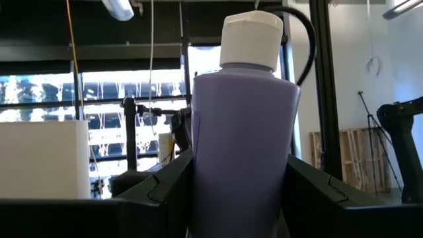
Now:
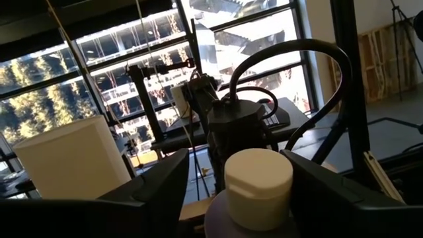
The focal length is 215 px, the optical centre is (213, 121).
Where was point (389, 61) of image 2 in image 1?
[365, 161]
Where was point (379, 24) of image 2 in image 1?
[356, 125]
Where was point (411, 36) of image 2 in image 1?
[383, 141]
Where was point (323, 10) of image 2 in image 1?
[310, 103]
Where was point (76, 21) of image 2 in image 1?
[90, 59]
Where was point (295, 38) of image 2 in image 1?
hidden
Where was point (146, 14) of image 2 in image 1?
[156, 67]
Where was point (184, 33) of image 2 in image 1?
[184, 93]
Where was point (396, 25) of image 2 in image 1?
[371, 130]
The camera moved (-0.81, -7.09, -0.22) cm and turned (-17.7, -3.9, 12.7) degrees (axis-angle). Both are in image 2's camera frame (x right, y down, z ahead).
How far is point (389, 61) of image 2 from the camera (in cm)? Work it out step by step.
In image 1: (365, 161)
Lens distortion: small
With the camera's turn undone = (365, 161) rotated by (17.7, 3.9, -12.7) degrees = (389, 56)
Shift in y = 56 − 61 = -5 px, too small to triangulate
Depth by eye ≈ 295.5 cm
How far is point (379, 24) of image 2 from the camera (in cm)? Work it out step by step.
In image 1: (356, 125)
Lens distortion: small
With the camera's turn undone = (356, 125) rotated by (17.7, 3.9, -12.7) degrees = (378, 17)
Shift in y = 17 − 24 = -7 px, too small to triangulate
Depth by eye ≈ 282.2 cm
